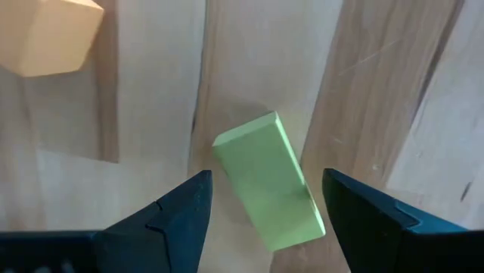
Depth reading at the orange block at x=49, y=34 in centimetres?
8.5 centimeters
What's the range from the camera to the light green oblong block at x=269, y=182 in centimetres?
10.4 centimeters
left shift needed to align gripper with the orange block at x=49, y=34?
yes
